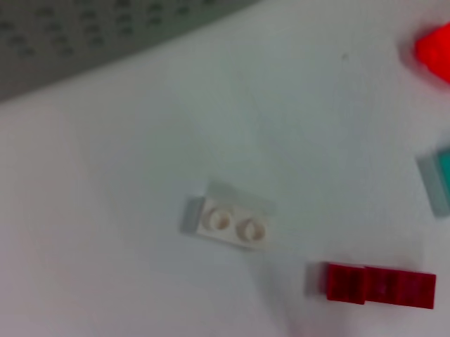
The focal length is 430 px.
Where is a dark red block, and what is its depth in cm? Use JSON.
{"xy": [346, 286], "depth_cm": 19.3}
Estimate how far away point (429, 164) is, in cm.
20.8
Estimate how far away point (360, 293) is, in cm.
19.1
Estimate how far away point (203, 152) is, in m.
0.188
